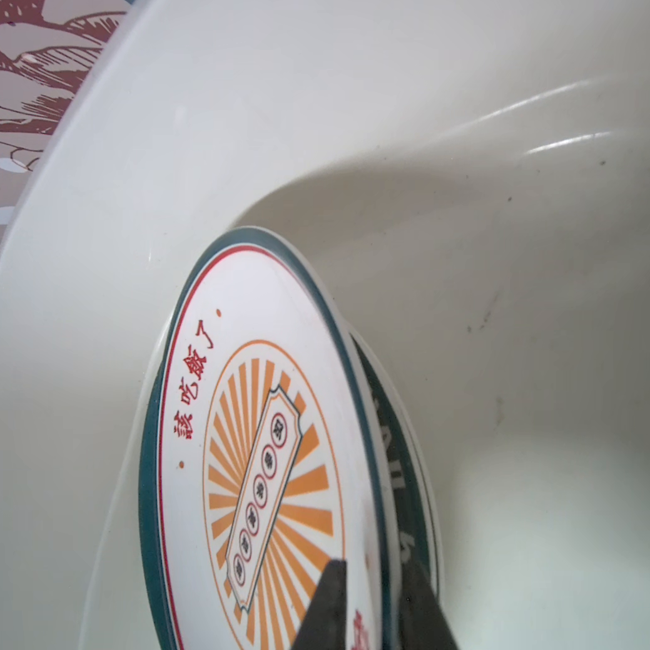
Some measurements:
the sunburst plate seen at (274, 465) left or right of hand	left
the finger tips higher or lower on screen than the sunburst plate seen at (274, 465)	lower
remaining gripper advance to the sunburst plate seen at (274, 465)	5.6 cm
